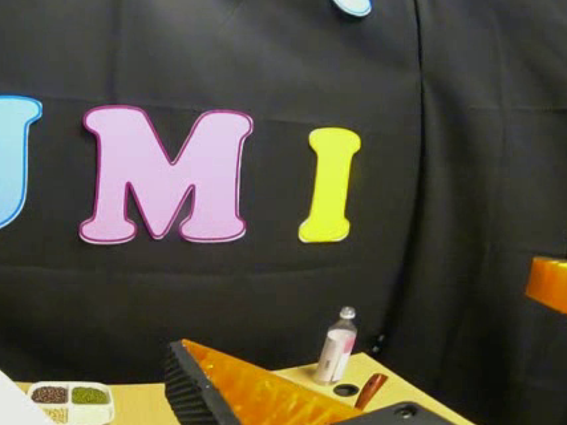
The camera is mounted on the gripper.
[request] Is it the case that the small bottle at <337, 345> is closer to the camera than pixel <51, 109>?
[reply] nope
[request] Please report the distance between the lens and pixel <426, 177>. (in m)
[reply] 1.18
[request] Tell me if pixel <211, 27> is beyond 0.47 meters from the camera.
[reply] yep
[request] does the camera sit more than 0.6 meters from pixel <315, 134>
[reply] yep
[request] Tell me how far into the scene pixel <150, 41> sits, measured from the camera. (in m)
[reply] 0.75
